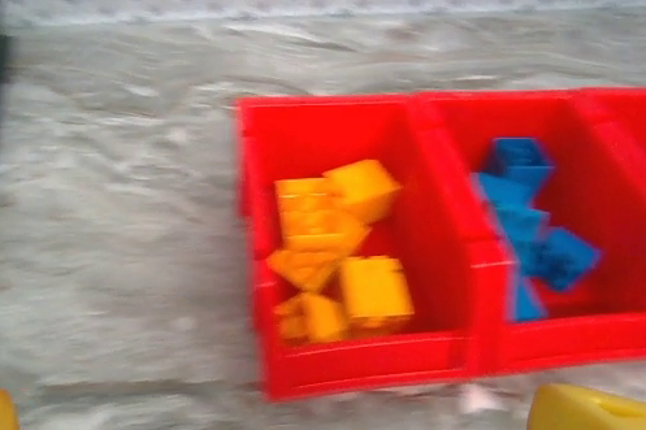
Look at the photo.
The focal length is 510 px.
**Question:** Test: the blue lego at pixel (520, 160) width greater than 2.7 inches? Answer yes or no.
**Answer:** No

